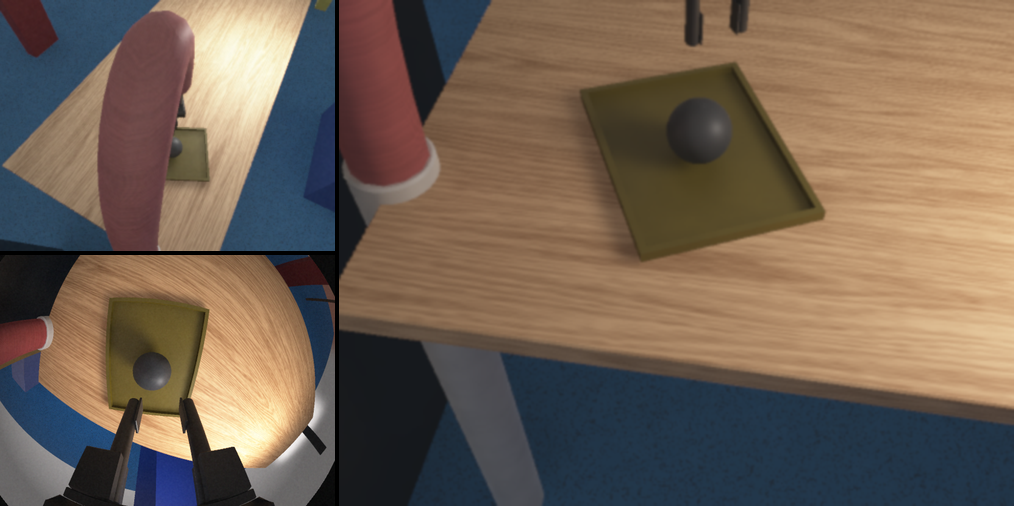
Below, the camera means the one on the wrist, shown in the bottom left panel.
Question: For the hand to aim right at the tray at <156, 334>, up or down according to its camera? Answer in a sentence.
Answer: Move the hand up.

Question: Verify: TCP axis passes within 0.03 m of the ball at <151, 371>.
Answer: Yes.

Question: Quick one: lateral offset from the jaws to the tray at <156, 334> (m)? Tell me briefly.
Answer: About 0.008 m to the left, I think.

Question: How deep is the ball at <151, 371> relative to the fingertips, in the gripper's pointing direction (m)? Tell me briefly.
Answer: Close to 0.073 m.

